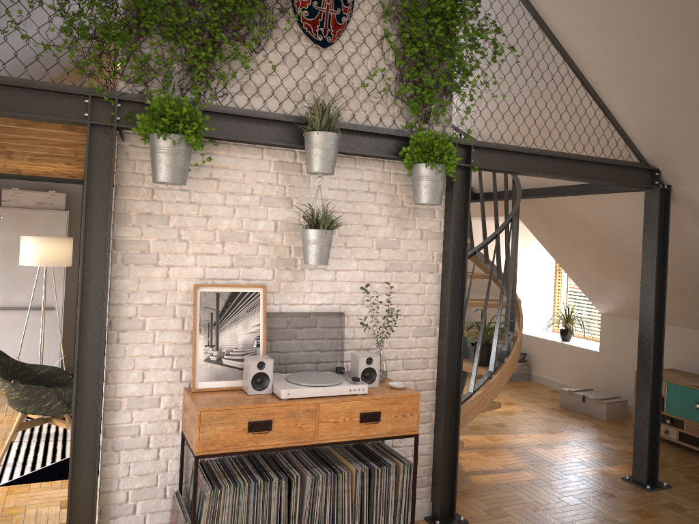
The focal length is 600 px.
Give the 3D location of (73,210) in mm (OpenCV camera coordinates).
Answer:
(-3395, -318, 7436)

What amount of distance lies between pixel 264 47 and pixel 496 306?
300 centimetres

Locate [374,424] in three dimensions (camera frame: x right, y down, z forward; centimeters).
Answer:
(14, 104, 335)

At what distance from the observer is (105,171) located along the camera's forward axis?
10.4 feet

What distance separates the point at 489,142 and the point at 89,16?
101 inches

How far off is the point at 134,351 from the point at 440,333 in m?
1.92

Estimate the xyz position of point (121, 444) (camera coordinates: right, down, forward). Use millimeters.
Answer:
(-1224, 1117, 3242)

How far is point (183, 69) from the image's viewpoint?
3322 mm

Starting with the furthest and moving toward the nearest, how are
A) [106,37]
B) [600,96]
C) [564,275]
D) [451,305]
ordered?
1. [564,275]
2. [600,96]
3. [451,305]
4. [106,37]

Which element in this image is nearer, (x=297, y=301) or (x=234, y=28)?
(x=234, y=28)

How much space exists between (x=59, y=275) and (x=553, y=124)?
18.0ft

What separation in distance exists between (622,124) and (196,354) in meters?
3.54

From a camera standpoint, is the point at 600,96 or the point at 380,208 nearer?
the point at 380,208

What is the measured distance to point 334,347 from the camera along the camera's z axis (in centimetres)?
371

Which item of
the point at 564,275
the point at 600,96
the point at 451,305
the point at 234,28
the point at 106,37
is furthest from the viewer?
the point at 564,275

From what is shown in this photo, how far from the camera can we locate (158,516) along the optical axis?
332 cm

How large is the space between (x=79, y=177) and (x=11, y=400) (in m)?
3.12

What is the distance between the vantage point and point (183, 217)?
3.36 metres

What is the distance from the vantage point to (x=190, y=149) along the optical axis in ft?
10.3

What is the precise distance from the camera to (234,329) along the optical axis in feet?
11.2

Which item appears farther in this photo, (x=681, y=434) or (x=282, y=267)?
(x=681, y=434)

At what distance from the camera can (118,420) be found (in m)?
3.23

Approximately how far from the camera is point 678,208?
16.3ft
